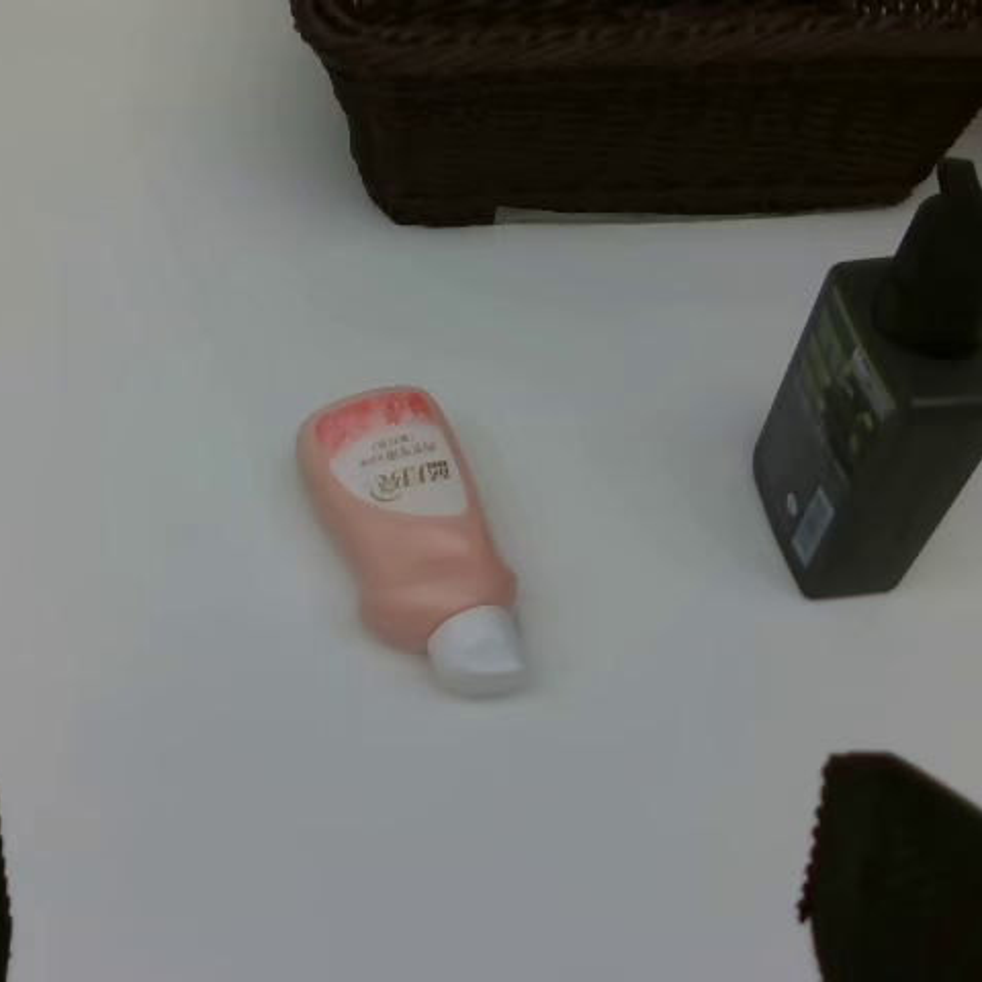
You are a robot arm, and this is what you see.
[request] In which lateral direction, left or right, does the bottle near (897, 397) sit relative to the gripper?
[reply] Right.
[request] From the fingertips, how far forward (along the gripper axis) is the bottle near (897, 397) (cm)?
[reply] ~22.6 cm.
